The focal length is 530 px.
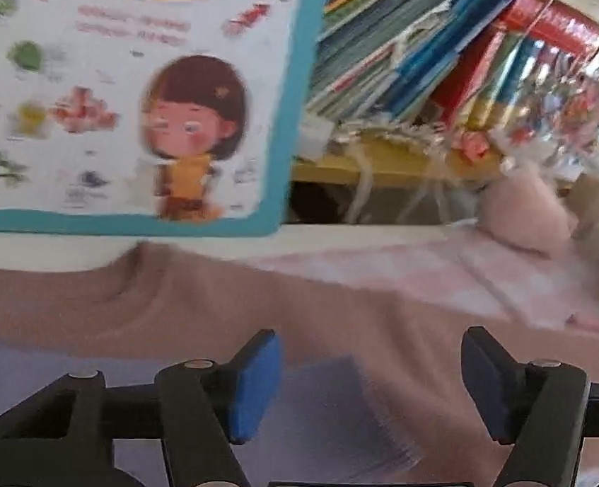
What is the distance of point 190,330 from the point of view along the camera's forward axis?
0.886 feet

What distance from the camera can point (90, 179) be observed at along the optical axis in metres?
0.304

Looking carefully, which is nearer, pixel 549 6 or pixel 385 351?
pixel 385 351

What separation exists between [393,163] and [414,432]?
27.0 cm

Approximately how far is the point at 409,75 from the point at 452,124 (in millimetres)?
72

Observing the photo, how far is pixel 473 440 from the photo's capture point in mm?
240

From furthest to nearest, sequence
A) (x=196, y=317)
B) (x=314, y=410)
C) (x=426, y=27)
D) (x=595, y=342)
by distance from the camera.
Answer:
(x=426, y=27), (x=595, y=342), (x=196, y=317), (x=314, y=410)

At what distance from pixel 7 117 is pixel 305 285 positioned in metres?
0.209

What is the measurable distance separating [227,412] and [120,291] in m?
0.194

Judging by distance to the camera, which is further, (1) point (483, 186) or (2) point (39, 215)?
(1) point (483, 186)

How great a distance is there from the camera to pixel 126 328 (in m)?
0.257

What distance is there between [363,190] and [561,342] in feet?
0.676

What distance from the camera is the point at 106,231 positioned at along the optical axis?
0.319m

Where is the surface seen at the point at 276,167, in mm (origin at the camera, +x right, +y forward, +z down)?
(-16, 365, -53)

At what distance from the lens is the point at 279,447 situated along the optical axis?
0.718 feet

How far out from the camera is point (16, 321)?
0.233 meters

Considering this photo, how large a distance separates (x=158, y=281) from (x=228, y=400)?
0.195m

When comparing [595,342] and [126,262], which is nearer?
[126,262]

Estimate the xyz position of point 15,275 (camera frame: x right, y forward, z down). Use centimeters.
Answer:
(-15.6, 25.8, 1.9)

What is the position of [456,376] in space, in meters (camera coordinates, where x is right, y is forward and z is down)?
(0.095, 0.309, 0.083)

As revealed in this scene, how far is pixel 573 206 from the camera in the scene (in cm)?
58.2

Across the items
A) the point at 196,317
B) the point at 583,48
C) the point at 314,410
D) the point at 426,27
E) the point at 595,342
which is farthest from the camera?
the point at 583,48

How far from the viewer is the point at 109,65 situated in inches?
11.27
